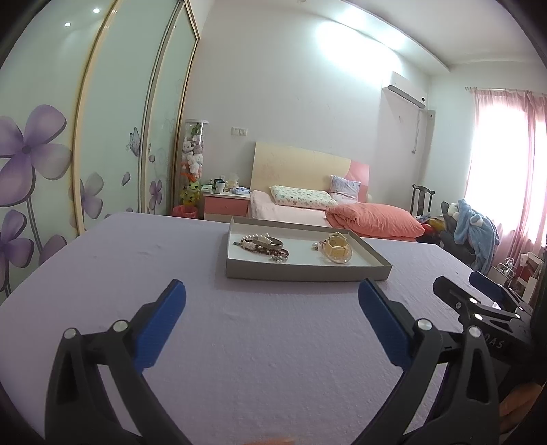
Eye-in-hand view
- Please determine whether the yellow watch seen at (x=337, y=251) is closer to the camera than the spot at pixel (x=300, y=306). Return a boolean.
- False
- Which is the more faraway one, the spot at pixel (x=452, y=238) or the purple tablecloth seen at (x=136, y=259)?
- The spot at pixel (x=452, y=238)
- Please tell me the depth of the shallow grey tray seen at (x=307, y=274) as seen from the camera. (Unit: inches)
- Around 13.5 in
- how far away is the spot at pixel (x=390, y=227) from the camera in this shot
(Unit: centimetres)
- Around 134.1 cm
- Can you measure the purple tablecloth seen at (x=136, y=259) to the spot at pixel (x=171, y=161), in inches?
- Around 78.7 in
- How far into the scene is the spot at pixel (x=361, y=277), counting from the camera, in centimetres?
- Around 36.6 cm
